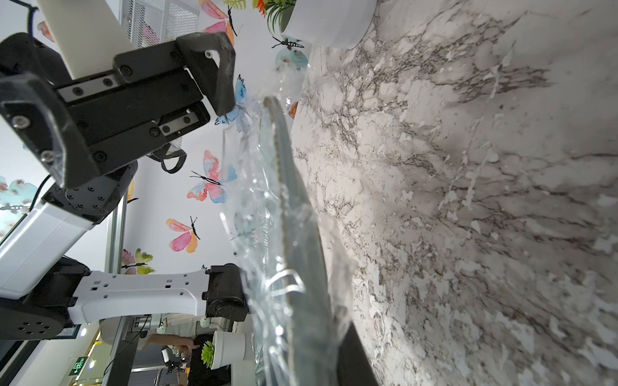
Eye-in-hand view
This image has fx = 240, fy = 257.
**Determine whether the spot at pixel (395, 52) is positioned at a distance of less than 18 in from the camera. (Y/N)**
Y

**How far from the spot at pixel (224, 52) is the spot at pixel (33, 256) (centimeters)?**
33.4 cm

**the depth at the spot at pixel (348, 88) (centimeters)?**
38.6 cm

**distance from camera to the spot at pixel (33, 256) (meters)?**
0.282 m

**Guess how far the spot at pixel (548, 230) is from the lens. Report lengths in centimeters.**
13.7 cm

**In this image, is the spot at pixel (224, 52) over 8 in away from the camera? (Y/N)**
N

